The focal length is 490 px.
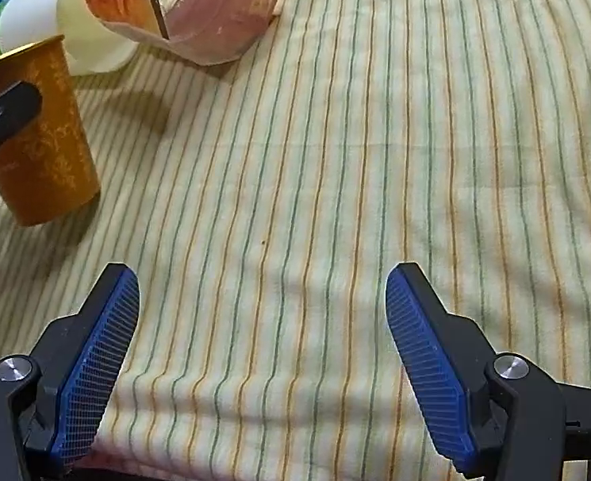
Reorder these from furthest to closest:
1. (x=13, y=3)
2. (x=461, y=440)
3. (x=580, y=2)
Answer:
(x=13, y=3) > (x=580, y=2) > (x=461, y=440)

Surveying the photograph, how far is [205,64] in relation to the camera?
258 millimetres

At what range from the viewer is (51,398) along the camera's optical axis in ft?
0.236

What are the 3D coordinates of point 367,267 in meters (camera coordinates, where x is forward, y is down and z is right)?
(0.175, 0.010, 0.026)

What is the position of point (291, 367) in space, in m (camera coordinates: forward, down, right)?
(0.170, 0.046, -0.001)

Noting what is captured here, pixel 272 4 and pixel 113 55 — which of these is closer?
pixel 272 4

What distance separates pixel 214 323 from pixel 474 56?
15.6cm

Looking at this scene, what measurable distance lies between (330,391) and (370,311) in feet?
0.100

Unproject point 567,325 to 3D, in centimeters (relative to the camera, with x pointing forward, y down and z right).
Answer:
(13.8, 3.1, 8.6)

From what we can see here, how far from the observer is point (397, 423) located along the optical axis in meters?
0.148

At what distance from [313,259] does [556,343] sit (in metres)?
0.094

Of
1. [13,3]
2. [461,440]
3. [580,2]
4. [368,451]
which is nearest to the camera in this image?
[461,440]

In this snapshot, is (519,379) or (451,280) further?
(451,280)

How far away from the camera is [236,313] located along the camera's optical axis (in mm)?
187

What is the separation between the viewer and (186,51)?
22.3cm

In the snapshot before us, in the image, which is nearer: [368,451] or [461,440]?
[461,440]

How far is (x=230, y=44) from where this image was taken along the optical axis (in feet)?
0.777

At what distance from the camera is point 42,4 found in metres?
0.243

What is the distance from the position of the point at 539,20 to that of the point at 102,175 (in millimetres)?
237

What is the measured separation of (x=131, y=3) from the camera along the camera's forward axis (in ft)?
0.702

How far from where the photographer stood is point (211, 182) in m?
0.221

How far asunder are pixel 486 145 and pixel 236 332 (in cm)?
11.8

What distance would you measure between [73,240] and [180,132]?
82 mm
